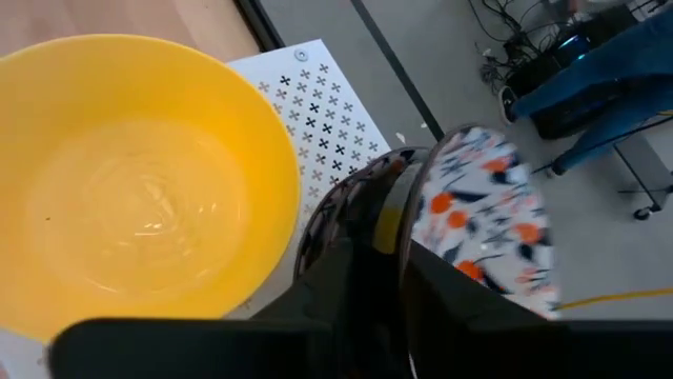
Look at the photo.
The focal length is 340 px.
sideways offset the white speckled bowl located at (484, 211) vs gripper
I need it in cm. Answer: Right: 6.0 centimetres
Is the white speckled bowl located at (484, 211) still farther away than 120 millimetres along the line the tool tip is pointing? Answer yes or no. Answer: No
